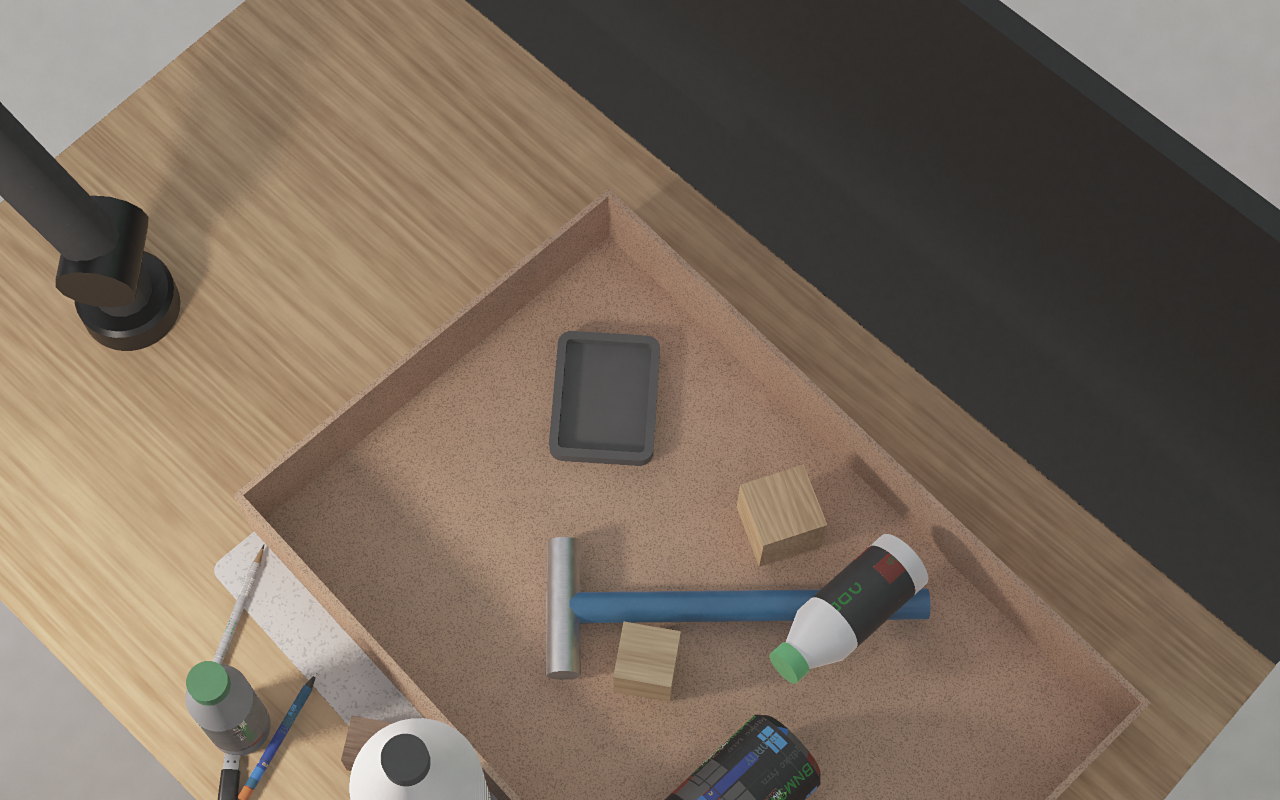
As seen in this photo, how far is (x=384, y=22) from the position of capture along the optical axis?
1817 mm

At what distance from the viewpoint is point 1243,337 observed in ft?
4.716

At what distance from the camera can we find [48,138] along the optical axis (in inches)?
111.61

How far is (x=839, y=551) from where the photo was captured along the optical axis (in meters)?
1.619

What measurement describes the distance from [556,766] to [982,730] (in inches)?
13.18

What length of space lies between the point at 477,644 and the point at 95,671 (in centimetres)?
30.3

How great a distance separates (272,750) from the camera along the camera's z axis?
5.075ft

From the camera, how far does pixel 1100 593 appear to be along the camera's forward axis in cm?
161.2

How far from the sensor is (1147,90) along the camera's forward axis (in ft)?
9.453

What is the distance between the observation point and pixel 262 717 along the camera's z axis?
1.529 metres

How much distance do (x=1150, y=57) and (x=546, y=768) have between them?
1766mm

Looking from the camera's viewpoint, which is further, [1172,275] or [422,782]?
[1172,275]

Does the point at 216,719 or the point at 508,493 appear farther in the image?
the point at 508,493

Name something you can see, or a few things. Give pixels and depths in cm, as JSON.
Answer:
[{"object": "bottle", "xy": [850, 607], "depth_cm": 152.0}, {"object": "block", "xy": [781, 515], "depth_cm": 157.4}]

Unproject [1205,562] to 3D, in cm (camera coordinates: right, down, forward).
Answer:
(49.2, 14.2, 173.5)

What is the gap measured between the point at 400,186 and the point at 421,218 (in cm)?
3.7

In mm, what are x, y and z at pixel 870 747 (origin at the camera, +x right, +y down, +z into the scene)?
(180, 271, 1557)

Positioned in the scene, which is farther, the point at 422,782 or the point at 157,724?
the point at 157,724
